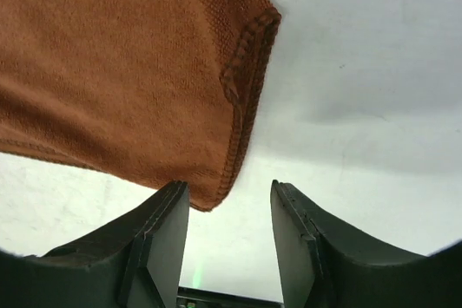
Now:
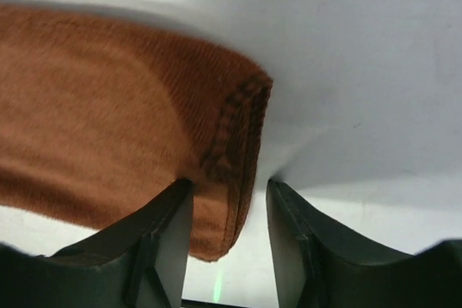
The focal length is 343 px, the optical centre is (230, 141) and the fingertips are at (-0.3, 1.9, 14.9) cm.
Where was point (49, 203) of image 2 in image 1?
[66, 139]
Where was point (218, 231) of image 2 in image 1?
[216, 177]
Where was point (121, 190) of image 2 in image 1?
[135, 129]
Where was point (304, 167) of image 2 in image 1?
[297, 107]
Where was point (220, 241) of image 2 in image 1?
[216, 188]
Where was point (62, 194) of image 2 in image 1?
[79, 133]
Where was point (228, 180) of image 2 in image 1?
[235, 105]
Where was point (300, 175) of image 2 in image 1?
[293, 116]
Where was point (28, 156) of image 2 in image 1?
[58, 88]
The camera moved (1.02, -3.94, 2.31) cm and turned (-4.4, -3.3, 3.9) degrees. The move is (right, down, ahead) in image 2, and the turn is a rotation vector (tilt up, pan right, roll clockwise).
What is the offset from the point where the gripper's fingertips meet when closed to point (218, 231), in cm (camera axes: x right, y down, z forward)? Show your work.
In image 1: (216, 177)
Lens distortion: small
Corrected for the turn = (216, 177) rotated by (4.4, 3.3, -3.9) degrees = (237, 151)
Parallax in y = 151 - 231 = -80 px
Pixels from centre = 151 - 141 = 10 px
Depth = (focal length · move down - pixels from centre · move ahead) / parallax = (343 · (-3.94) - 10 · 2.31) / (-80) = (-1351.42 - 23.1) / (-80) = -1374.52 / (-80) = 17.2 cm
Right of the camera = (x - centre x) · depth / focal length = (218 - 230) · 17.2 / 343 = -0.6 cm
Down from the camera = (y - centre y) · depth / focal length = (231 - 141) · 17.2 / 343 = 4.5 cm
From the fingertips = (right, down, depth) - fingertips = (-0.6, 4.5, 17.2) - (-0.3, 1.9, 14.9) = (-0.3, 2.6, 2.3) cm
Is that point where the fingertips would close? no
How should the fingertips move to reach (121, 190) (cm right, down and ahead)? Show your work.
In image 1: (135, 129)
Lens distortion: small
Corrected for the turn = (135, 129) rotated by (4.4, 3.3, -3.9) degrees = (154, 109)
Parallax in y = 109 - 190 = -81 px
Pixels from centre = 109 - 141 = -32 px
Depth = (focal length · move down - pixels from centre · move ahead) / parallax = (343 · (-3.94) - (-32) · 2.31) / (-81) = (-1351.42 - (-73.92)) / (-81) = -1277.5 / (-81) = 15.8 cm
Right of the camera = (x - centre x) · depth / focal length = (121 - 230) · 15.8 / 343 = -5.0 cm
Down from the camera = (y - centre y) · depth / focal length = (190 - 141) · 15.8 / 343 = 2.3 cm
From the fingertips = (right, down, depth) - fingertips = (-5.0, 2.3, 15.8) - (-0.3, 1.9, 14.9) = (-4.7, 0.4, 0.9) cm
Is that point where the fingertips would close? maybe
